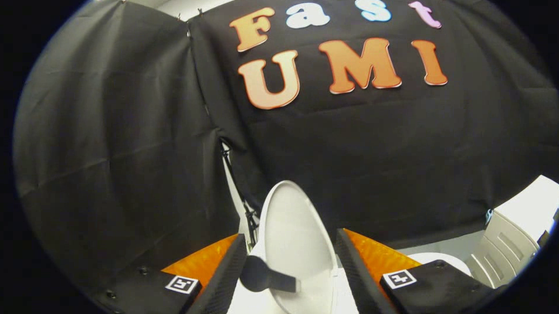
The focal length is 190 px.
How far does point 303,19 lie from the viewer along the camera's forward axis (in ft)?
2.86

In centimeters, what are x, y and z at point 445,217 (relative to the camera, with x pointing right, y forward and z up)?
(116.9, 91.3, -49.6)

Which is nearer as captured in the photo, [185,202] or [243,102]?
[185,202]

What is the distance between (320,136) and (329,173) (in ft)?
0.84

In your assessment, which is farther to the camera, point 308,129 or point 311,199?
point 311,199

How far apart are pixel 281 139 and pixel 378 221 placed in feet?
2.92

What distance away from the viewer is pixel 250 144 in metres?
1.24

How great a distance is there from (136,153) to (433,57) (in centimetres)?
162.5

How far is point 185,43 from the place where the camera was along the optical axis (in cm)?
90.3

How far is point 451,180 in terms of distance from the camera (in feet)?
2.76

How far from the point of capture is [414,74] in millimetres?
771

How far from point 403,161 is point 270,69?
0.98 metres

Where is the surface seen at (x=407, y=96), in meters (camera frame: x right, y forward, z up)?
(0.686, 0.821, 0.381)

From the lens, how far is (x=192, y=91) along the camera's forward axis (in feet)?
3.27

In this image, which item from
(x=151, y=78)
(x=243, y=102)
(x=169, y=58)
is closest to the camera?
(x=151, y=78)

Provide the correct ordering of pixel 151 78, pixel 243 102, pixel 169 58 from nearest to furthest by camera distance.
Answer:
pixel 151 78, pixel 169 58, pixel 243 102

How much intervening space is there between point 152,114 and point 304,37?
92.6cm

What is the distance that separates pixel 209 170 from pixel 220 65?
77.8 cm

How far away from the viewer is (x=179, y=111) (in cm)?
89.6

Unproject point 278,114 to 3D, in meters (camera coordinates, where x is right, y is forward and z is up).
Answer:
(-0.009, 1.081, 0.280)

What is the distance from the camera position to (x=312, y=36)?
0.88m

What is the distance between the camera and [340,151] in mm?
1029
